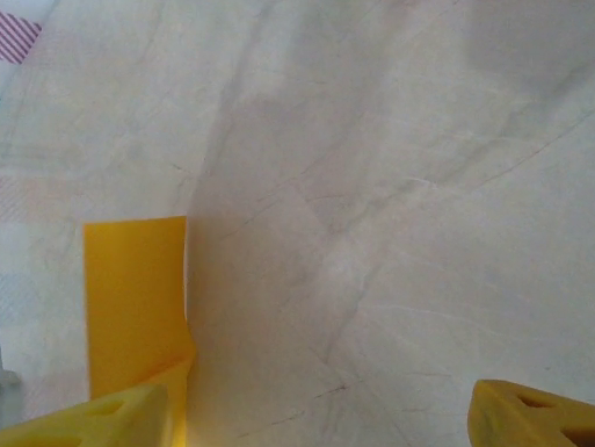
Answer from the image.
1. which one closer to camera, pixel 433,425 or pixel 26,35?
pixel 433,425
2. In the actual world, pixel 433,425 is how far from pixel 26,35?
60.5 cm
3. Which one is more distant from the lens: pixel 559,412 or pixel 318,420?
pixel 318,420
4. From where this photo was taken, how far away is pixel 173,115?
34.5 cm
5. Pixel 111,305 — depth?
27.2 cm
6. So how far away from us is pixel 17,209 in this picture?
59.2 cm
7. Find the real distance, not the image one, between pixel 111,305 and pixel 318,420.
13.8 cm
